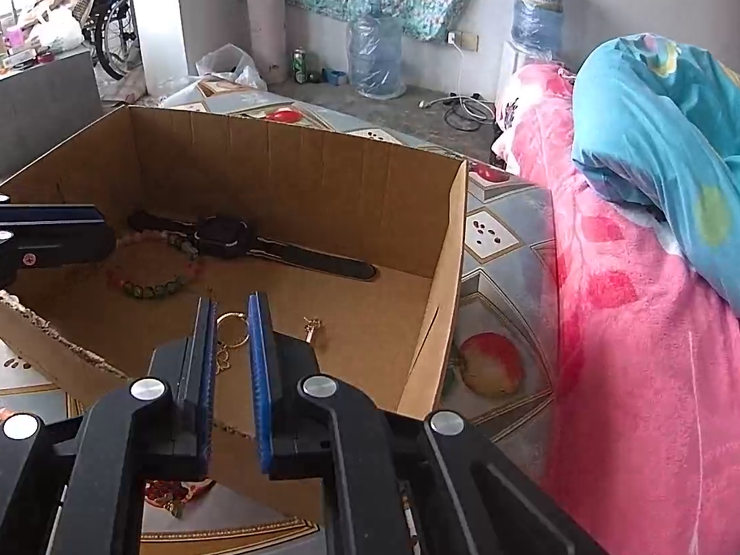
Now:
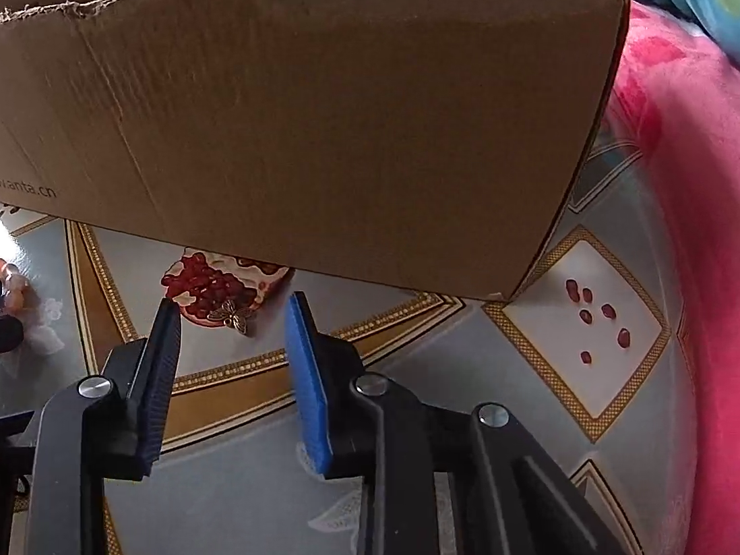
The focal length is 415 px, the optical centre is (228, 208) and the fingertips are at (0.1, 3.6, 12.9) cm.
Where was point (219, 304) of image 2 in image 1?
[164, 493]
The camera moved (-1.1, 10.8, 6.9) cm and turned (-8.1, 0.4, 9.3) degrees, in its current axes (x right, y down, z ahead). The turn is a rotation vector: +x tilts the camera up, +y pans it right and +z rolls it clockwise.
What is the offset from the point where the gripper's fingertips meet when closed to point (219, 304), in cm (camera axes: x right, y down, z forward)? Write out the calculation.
In image 1: (164, 493)
Lens distortion: too large to triangulate
Depth ≈ 15.6 cm
Right of the camera = (x − centre x) × depth / focal length = (219 − 228) × 15.6 / 415 = -0.3 cm
Down from the camera = (y − centre y) × depth / focal length = (304 − 208) × 15.6 / 415 = 3.6 cm
Offset = (right, down, depth) − fingertips = (-0.3, 3.6, 15.6) − (0.1, 3.6, 12.9) = (-0.4, 0.0, 2.7) cm
Between the fingers? no
